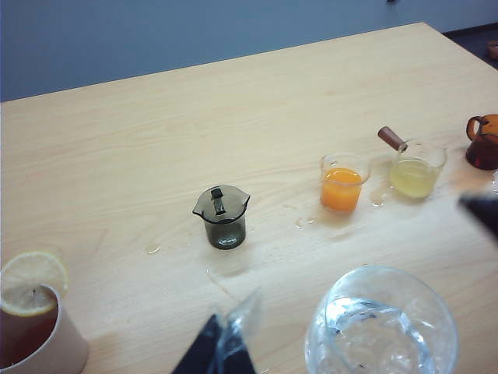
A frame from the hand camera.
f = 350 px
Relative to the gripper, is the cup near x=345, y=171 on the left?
nope
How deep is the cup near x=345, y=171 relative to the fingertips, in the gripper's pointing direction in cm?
about 36.3 cm
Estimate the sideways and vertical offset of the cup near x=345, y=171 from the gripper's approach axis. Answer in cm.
right 12.6 cm / down 13.1 cm
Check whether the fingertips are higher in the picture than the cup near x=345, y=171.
nope
